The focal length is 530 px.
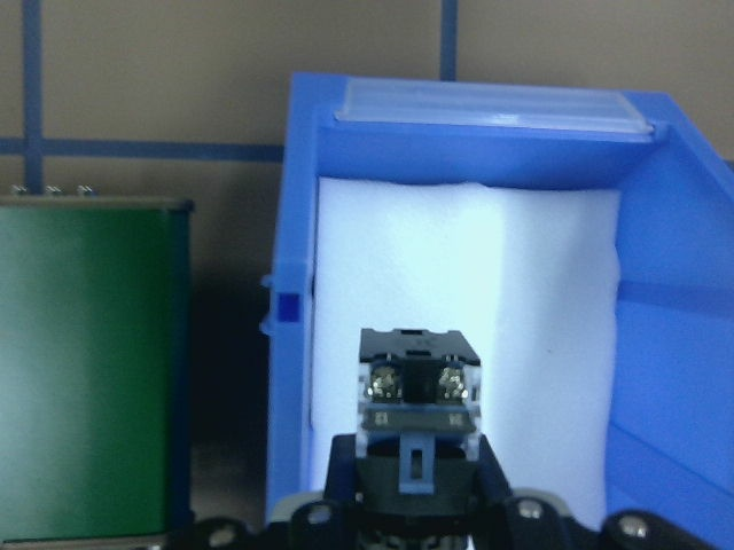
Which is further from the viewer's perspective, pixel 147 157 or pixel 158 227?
pixel 147 157

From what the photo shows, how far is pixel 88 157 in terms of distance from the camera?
29.7 centimetres

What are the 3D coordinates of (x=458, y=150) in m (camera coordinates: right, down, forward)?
(0.045, -0.063, 0.264)

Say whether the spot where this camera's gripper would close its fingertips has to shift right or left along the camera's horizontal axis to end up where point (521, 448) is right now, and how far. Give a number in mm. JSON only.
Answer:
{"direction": "right", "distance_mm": 73}

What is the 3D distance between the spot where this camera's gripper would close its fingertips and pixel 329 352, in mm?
131

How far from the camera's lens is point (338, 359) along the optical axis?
28.7 centimetres

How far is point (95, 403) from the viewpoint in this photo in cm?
23.6

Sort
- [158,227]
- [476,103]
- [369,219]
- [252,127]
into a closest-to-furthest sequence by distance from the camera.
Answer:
[158,227] → [476,103] → [369,219] → [252,127]

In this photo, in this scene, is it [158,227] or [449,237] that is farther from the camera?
[449,237]

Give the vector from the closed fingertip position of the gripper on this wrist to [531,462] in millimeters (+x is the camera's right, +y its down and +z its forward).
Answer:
(80, 47, 139)

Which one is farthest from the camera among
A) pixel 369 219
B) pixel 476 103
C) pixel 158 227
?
pixel 369 219

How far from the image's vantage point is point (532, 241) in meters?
0.293

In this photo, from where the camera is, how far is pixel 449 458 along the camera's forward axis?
0.433 feet

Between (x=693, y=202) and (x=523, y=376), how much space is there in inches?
4.79

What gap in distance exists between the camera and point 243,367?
31.1 centimetres

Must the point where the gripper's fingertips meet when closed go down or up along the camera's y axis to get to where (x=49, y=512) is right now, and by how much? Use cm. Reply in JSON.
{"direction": "down", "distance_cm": 4.7}

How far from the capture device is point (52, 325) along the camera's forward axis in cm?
23.3

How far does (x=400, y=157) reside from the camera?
0.880ft

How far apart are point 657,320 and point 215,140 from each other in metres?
0.257

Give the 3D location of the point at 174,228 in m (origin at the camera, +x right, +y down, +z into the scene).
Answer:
(-0.087, -0.022, 0.239)

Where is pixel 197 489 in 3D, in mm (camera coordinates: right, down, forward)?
(-100, 126, 313)

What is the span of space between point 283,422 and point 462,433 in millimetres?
69

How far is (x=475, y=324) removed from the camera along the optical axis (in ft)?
0.961

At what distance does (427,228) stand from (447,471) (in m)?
0.174

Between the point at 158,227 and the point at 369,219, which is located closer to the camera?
the point at 158,227

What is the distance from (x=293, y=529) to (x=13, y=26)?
0.318 m

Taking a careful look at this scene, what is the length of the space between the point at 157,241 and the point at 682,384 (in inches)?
9.92
